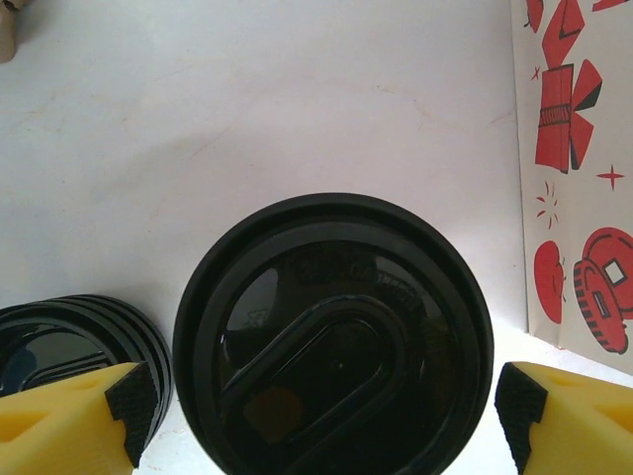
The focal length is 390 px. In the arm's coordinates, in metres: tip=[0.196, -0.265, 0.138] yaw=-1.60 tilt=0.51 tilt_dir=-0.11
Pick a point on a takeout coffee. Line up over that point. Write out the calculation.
Takeout coffee: at (333, 337)
Spot straight below the gripper: (322, 376)
Offset right in the image ≈ 0.003 m
Offset up in the image ≈ 0.010 m
Image right, in the arm's axes = (cos(yaw), sin(yaw)) = (cos(-1.60), sin(-1.60)) = (-0.029, -1.000)
Image up, in the arm's axes = (-sin(yaw), cos(yaw)) = (1.000, -0.029)
Move = offset right × image right + offset up × image up = 0.003 × (-0.029, -1.000) + 0.010 × (1.000, -0.029) = (0.010, -0.003) m
Goal = tip + move = (0.196, -0.265) + (0.010, -0.003) = (0.206, -0.268) m
Length of the move = √(0.010² + (-0.003)²) = 0.010 m
Lined up already (within 0.02 m)? 0.010 < 0.02, so yes
